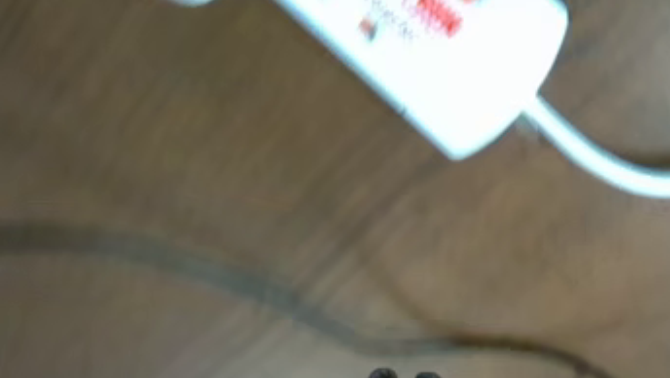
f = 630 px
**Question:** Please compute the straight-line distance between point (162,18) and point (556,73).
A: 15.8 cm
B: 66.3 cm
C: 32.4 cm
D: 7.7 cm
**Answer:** A: 15.8 cm

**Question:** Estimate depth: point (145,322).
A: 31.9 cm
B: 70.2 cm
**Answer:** A: 31.9 cm

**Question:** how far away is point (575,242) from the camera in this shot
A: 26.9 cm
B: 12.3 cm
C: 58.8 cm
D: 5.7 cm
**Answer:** A: 26.9 cm

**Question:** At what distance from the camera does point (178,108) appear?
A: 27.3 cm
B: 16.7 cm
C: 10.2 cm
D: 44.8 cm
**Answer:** A: 27.3 cm

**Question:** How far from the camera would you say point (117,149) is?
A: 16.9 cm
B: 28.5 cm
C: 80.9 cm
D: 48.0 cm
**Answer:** B: 28.5 cm

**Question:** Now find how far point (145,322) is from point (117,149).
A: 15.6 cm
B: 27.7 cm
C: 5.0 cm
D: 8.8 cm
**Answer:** D: 8.8 cm

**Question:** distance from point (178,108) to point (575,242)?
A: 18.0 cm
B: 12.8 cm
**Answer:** A: 18.0 cm

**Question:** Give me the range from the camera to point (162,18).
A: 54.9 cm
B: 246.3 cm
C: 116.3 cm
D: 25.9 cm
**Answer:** D: 25.9 cm

